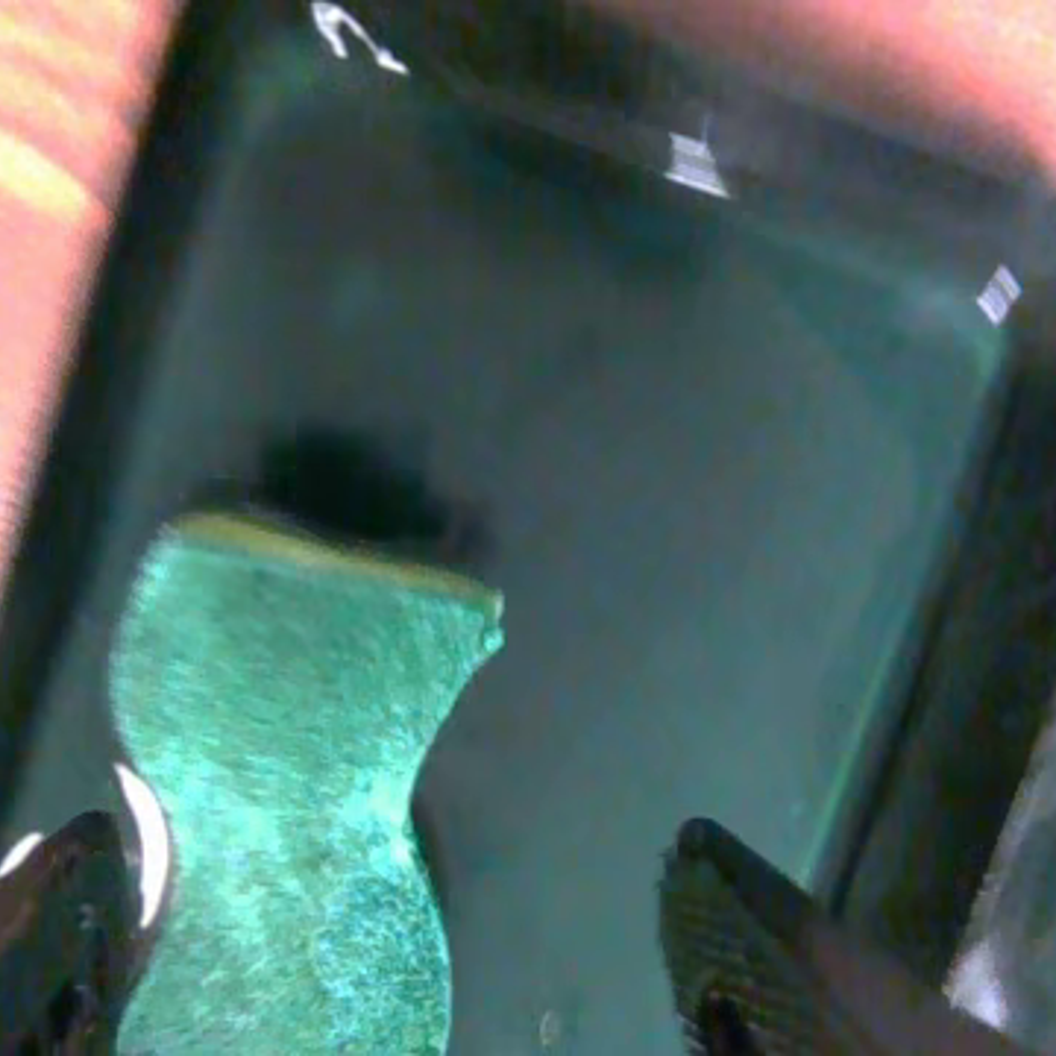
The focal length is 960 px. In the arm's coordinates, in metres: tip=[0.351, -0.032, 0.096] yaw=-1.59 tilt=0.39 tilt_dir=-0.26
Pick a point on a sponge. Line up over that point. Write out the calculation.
Sponge: pixel (288, 737)
Spot straight below the gripper: (352, 688)
Offset right in the picture ~ -0.011 m
Offset up in the picture ~ -0.008 m
Picture right, in the arm's axes = (cos(yaw), sin(yaw)) = (cos(-1.59), sin(-1.59)) = (-0.019, -1.000)
Picture up, in the arm's axes = (-sin(yaw), cos(yaw)) = (1.000, -0.019)
Move = offset right * picture right + offset up * picture up = -0.011 * (-0.019, -1.000) + (-0.008) * (1.000, -0.019) = (-0.008, 0.011) m
New position = tip + move = (0.351, -0.032) + (-0.008, 0.011) = (0.343, -0.021) m
Distance to move = sqrt((-0.008)**2 + 0.011**2) = 0.014 m
Lined up before moving (within 0.02 m)? 0.014 < 0.02, so yes
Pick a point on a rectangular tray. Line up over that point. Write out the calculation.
Rectangular tray: pixel (684, 473)
Spot straight below the gripper: (352, 688)
Offset right in the picture ~ 0.071 m
Offset up in the picture ~ 0.037 m
Picture right, in the arm's axes = (cos(yaw), sin(yaw)) = (cos(-1.59), sin(-1.59)) = (-0.019, -1.000)
Picture up, in the arm's axes = (-sin(yaw), cos(yaw)) = (1.000, -0.019)
Move = offset right * picture right + offset up * picture up = 0.071 * (-0.019, -1.000) + 0.037 * (1.000, -0.019) = (0.036, -0.072) m
New position = tip + move = (0.351, -0.032) + (0.036, -0.072) = (0.387, -0.104) m
Distance to move = sqrt(0.036**2 + (-0.072)**2) = 0.080 m
Lined up before moving (within 0.02 m)? 0.080 >= 0.02, so no
